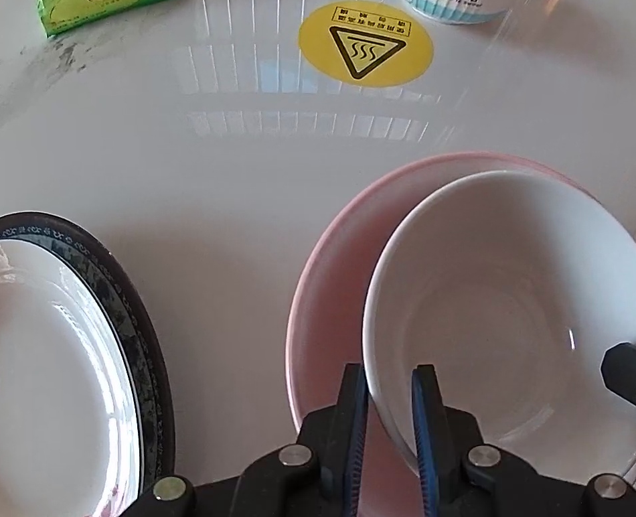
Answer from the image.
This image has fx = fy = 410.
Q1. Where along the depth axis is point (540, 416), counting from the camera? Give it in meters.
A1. 0.143 m.

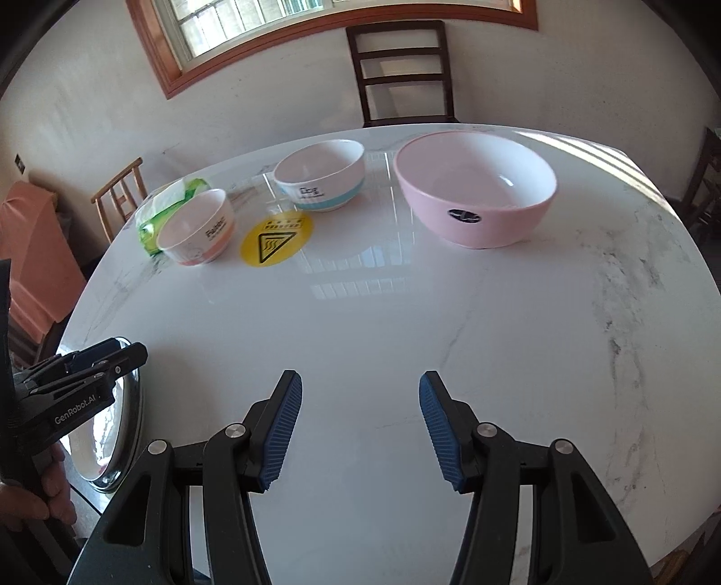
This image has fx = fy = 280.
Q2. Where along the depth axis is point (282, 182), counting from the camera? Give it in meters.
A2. 0.279 m.

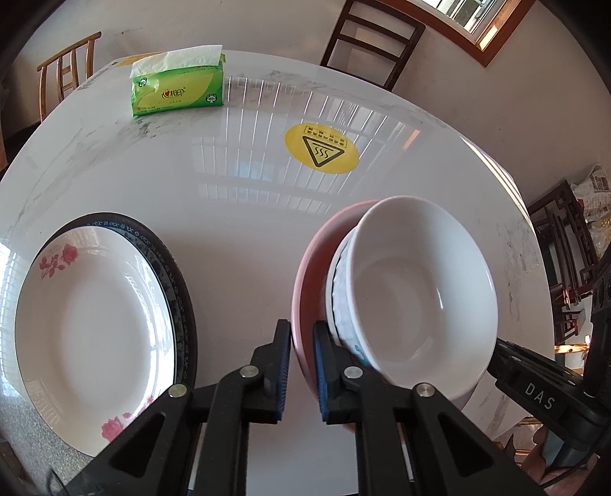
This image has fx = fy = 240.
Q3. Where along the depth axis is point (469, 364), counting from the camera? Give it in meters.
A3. 0.105 m.

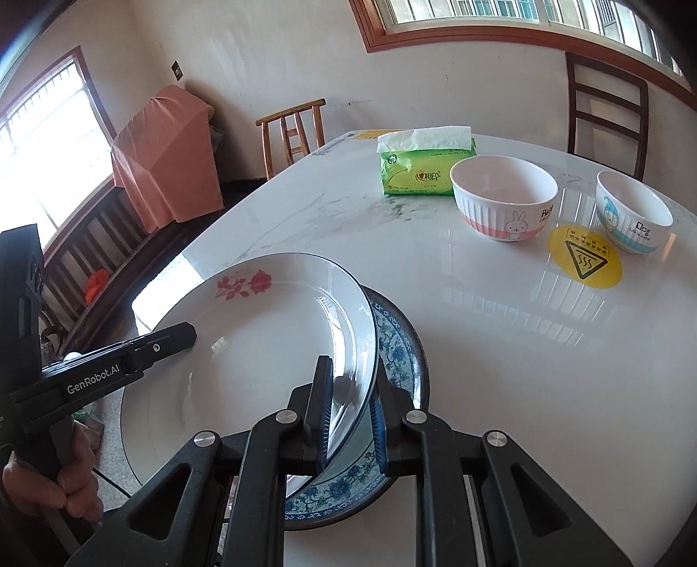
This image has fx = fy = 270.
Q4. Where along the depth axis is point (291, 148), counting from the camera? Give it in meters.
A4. 1.241 m.

